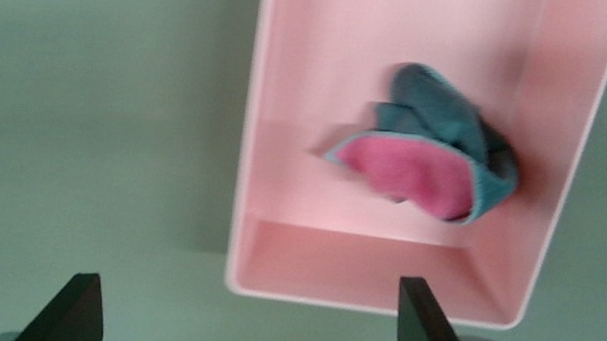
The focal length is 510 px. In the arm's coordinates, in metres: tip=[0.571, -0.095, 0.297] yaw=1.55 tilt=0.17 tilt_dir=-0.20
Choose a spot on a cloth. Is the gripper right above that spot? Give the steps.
Cloth: pixel (429, 162)
Going straight down, the gripper lands at: (282, 77)
Error right in the picture ≈ 0.119 m
Error up in the picture ≈ -0.057 m
Picture right, in the arm's axes = (cos(yaw), sin(yaw)) = (cos(1.55), sin(1.55)) = (0.021, 1.000)
Picture up, in the arm's axes = (-sin(yaw), cos(yaw)) = (-1.000, 0.021)
Move = error right · picture right + error up · picture up = 0.119 · (0.021, 1.000) + (-0.057) · (-1.000, 0.021) = (0.059, 0.118) m
New position = tip + move = (0.571, -0.095) + (0.059, 0.118) = (0.630, 0.023) m
Distance to move = √(0.059² + 0.118²) = 0.132 m
Lined up (within 0.02 m)? 0.132 ≥ 0.02, so no
